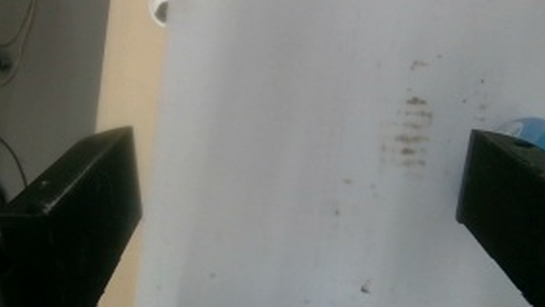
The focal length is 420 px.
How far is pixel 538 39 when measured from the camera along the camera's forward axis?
0.35 meters

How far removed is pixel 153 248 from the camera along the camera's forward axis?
18.24 inches

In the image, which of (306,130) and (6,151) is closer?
(306,130)

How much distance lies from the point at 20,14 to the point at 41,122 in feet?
1.25

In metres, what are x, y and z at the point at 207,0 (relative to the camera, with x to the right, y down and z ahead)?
(-0.068, -0.160, 0.431)

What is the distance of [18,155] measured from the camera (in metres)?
1.38

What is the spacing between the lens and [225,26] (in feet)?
1.40

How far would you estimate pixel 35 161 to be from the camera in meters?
1.36

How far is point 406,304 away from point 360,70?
0.713 feet

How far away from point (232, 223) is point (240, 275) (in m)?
0.05

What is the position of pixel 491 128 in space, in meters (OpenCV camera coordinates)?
(0.186, -0.022, 0.361)

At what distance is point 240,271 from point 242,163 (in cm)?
11.1

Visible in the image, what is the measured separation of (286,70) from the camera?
410mm

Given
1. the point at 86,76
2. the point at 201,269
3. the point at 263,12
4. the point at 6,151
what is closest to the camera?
the point at 263,12

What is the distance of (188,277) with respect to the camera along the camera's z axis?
17.80 inches

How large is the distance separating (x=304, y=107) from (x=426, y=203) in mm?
141

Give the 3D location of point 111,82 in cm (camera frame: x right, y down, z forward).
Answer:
(-19.5, -8.6, 49.5)

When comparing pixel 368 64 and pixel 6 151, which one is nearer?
pixel 368 64

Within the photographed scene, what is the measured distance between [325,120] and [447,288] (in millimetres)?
184

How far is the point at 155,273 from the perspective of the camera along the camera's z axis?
46.4cm

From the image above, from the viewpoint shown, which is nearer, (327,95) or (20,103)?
(327,95)

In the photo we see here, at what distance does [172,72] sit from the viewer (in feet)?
1.46

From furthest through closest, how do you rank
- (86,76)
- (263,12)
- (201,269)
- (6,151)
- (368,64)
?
(6,151), (86,76), (201,269), (263,12), (368,64)
